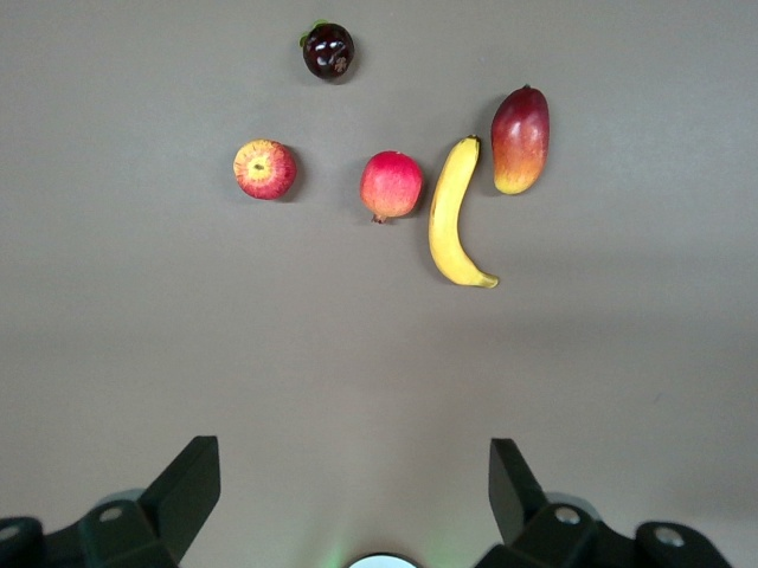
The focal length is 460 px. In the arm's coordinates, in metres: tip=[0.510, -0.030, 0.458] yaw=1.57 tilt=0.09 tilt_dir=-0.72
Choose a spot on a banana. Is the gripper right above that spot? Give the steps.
Banana: at (453, 213)
Spot straight below the gripper: (395, 282)
Offset right in the picture ~ 0.074 m
Offset up in the picture ~ 0.090 m
Picture right, in the arm's axes = (cos(yaw), sin(yaw)) = (cos(1.57), sin(1.57)) = (0.001, 1.000)
Picture up, in the arm's axes = (-sin(yaw), cos(yaw)) = (-1.000, 0.001)
Move = offset right * picture right + offset up * picture up = 0.074 * (0.001, 1.000) + 0.090 * (-1.000, 0.001) = (-0.090, 0.074) m
Goal = tip + move = (0.510, -0.030) + (-0.090, 0.074) = (0.420, 0.044) m
Distance to move = sqrt((-0.090)**2 + 0.074**2) = 0.117 m
Lined up (within 0.02 m)? 0.117 >= 0.02, so no
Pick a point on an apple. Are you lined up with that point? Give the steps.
Apple: at (263, 169)
Spot straight below the gripper: (395, 282)
Offset right in the picture ~ -0.151 m
Offset up in the picture ~ 0.147 m
Picture right, in the arm's axes = (cos(yaw), sin(yaw)) = (cos(1.57), sin(1.57)) = (0.001, 1.000)
Picture up, in the arm's axes = (-sin(yaw), cos(yaw)) = (-1.000, 0.001)
Move = offset right * picture right + offset up * picture up = -0.151 * (0.001, 1.000) + 0.147 * (-1.000, 0.001) = (-0.147, -0.151) m
Goal = tip + move = (0.510, -0.030) + (-0.147, -0.151) = (0.363, -0.181) m
Distance to move = sqrt((-0.147)**2 + (-0.151)**2) = 0.211 m
Lined up (within 0.02 m)? 0.211 >= 0.02, so no
